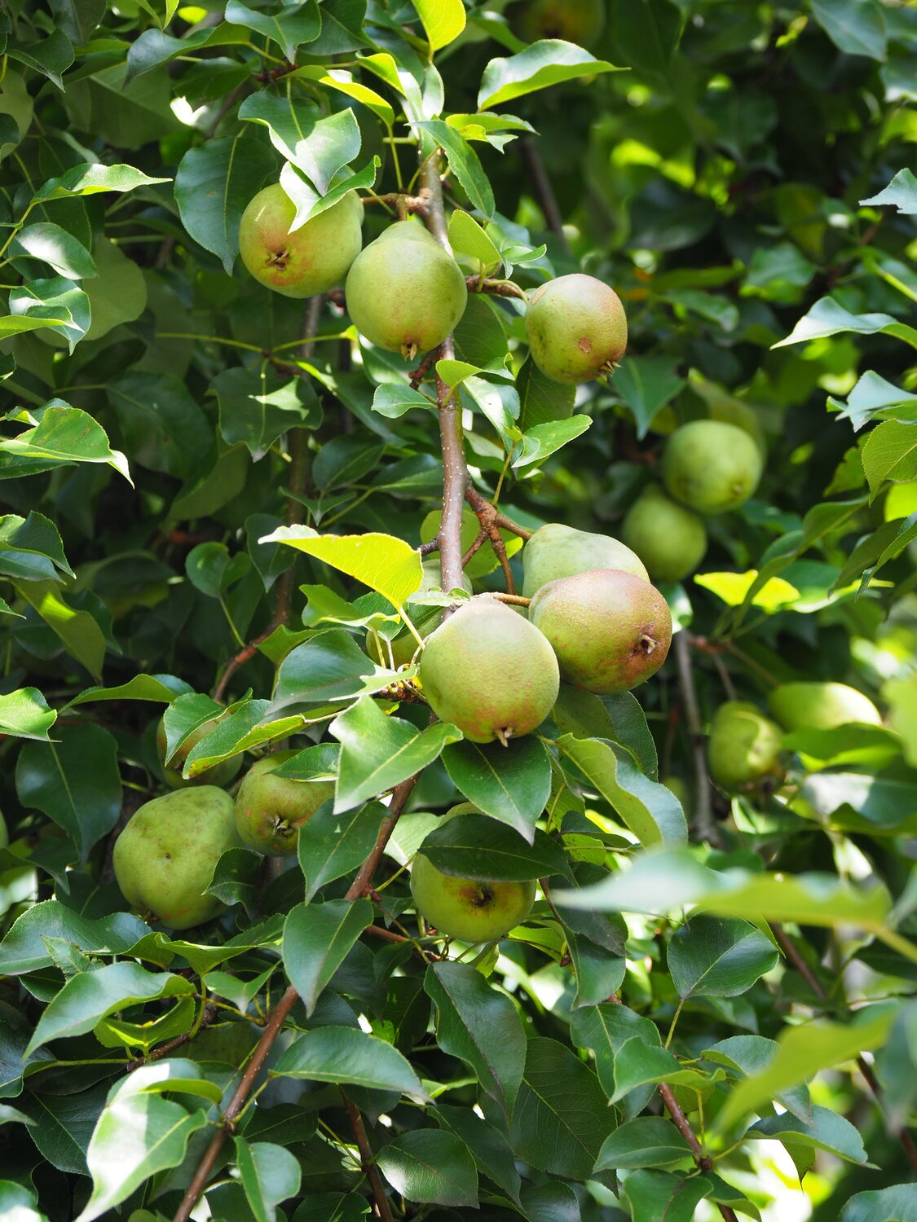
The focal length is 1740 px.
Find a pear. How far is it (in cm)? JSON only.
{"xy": [489, 672], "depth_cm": 70.9}
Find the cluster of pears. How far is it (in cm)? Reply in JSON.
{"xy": [418, 286], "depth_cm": 86.4}
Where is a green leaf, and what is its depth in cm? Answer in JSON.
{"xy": [806, 1058], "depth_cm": 53.8}
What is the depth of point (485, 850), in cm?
75.1
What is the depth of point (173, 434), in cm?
108.9
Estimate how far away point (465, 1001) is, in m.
0.783
